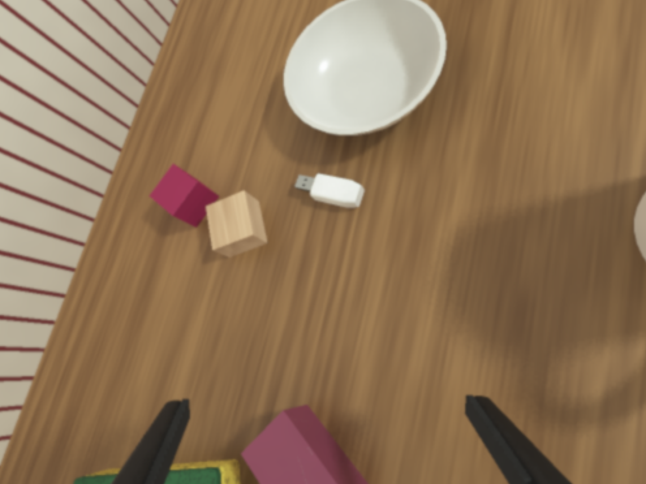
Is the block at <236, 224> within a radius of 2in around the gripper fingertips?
No
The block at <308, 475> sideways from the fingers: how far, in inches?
Left: 0.2in
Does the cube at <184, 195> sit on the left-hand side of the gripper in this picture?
Yes
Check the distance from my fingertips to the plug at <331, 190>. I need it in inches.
Approximately 5.0in
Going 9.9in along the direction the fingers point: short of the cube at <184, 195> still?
No
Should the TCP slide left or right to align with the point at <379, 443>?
Right
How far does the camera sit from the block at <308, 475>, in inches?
Approximately 7.1in
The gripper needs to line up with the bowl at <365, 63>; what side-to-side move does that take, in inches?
Right: 1.3in
